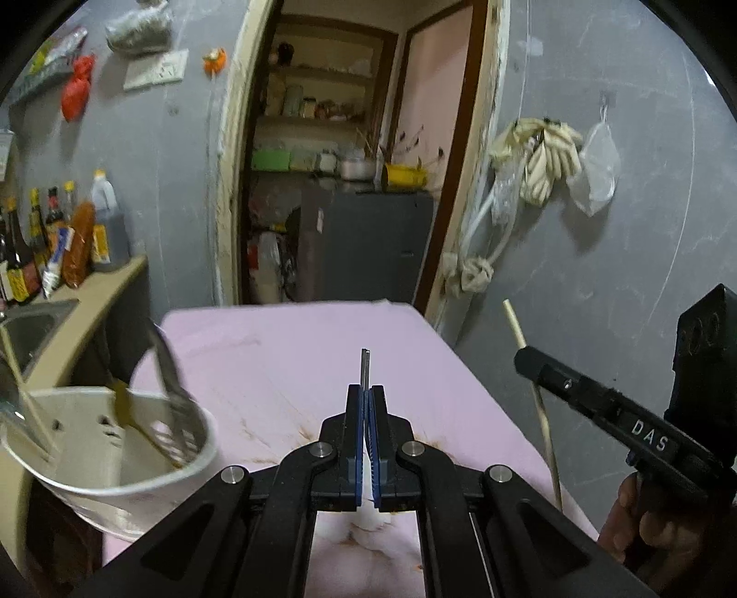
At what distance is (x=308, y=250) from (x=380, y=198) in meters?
0.468

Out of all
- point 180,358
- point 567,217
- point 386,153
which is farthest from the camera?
point 386,153

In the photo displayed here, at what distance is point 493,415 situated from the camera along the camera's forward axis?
13.58 inches

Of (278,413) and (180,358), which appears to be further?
(180,358)

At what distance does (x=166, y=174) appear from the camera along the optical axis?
0.495m

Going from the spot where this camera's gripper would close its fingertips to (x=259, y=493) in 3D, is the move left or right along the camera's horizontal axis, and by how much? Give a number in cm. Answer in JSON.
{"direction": "left", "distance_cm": 2.8}

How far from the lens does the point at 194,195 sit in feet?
1.827

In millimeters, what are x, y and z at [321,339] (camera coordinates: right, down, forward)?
(-63, 28, 416)

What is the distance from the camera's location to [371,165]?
1.290 meters

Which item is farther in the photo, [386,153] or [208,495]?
[386,153]

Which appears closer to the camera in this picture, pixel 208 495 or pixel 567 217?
pixel 208 495

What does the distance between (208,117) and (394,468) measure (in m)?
0.749

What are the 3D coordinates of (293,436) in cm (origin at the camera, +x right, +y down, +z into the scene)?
(-7.3, 12.1, 27.2)

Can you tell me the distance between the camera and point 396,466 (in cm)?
7.5

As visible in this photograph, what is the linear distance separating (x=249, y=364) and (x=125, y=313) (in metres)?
0.626

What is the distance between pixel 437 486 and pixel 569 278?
0.776m

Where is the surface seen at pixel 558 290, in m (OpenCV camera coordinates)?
(0.535, -0.084, 0.647)

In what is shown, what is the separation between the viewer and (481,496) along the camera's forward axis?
2.46 inches

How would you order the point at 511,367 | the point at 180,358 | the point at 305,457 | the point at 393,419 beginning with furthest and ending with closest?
the point at 511,367
the point at 180,358
the point at 393,419
the point at 305,457

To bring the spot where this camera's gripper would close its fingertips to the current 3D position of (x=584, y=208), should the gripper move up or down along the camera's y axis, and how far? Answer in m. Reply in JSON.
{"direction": "up", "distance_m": 0.302}

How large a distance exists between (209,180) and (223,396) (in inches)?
21.59

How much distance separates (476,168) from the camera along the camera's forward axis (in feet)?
2.459

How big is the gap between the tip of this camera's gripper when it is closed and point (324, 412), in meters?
0.196

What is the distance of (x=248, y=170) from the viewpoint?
1.409 meters

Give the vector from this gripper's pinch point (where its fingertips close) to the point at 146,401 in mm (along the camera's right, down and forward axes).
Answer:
(-141, 18, 8)

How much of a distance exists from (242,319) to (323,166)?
161.9cm

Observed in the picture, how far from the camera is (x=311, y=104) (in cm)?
147.9
